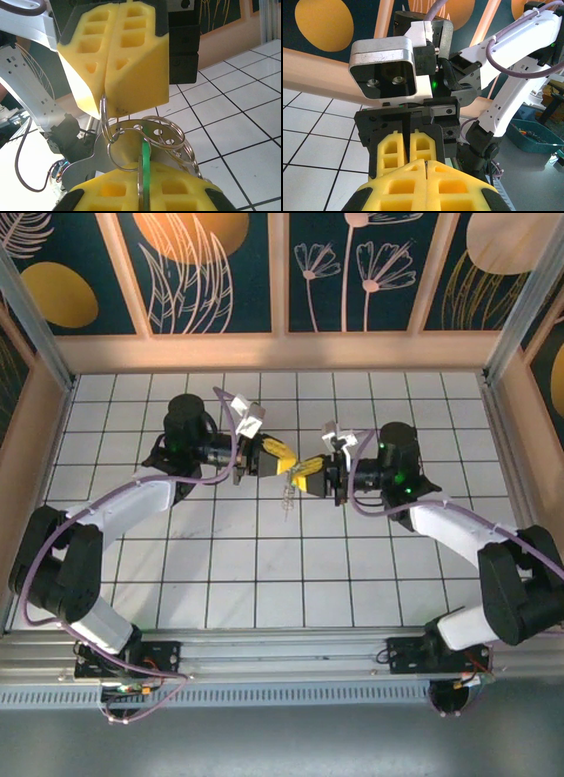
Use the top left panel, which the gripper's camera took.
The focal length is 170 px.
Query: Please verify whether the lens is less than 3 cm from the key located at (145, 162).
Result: nope
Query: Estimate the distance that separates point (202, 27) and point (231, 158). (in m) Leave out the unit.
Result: 0.519
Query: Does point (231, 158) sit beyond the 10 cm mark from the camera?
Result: yep
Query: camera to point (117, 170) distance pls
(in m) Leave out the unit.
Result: 0.079
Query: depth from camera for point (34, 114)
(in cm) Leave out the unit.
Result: 40.0
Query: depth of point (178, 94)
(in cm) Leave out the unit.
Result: 60.1
